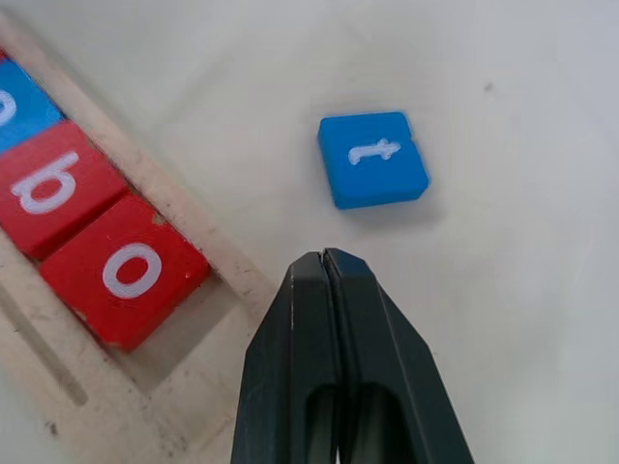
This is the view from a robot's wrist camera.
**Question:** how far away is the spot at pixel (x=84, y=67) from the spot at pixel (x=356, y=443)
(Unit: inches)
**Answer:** The spot at pixel (x=84, y=67) lies at a distance from the spot at pixel (x=356, y=443) of about 6.6 inches.

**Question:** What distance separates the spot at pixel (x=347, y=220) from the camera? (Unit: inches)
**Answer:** Looking through the camera, the spot at pixel (x=347, y=220) is about 5.5 inches away.

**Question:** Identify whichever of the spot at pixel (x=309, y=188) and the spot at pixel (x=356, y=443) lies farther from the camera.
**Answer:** Comparing the spot at pixel (x=309, y=188) with the spot at pixel (x=356, y=443), the object at greater depth is the spot at pixel (x=309, y=188).

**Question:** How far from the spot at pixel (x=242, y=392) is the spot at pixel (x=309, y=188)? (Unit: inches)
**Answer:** Taking depth into account, the spot at pixel (x=309, y=188) and the spot at pixel (x=242, y=392) are 3.6 inches apart.

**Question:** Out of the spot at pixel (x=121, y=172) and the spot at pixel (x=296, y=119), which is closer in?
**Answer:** Comparing how far the spot at pixel (x=121, y=172) and the spot at pixel (x=296, y=119) are from the camera, the nearer is the spot at pixel (x=121, y=172).

